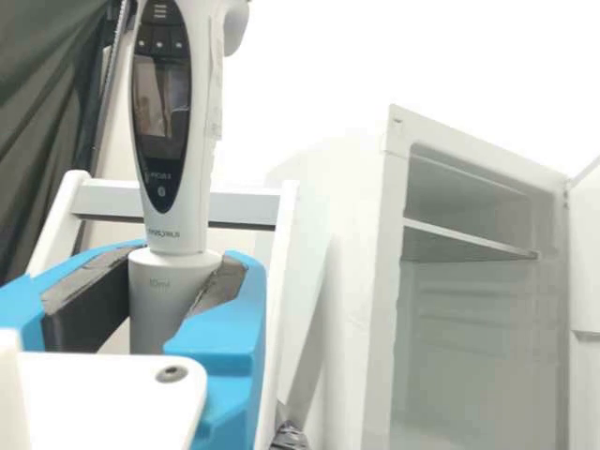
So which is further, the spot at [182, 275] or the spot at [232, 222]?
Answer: The spot at [232, 222].
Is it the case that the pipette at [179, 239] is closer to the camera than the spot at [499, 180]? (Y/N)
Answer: Y.
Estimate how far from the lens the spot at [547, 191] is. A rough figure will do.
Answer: 576 mm.
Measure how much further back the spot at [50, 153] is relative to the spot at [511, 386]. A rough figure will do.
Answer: 722 mm.
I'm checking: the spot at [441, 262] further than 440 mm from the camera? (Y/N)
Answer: Y.
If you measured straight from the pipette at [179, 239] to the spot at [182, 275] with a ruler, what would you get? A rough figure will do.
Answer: 11 mm.
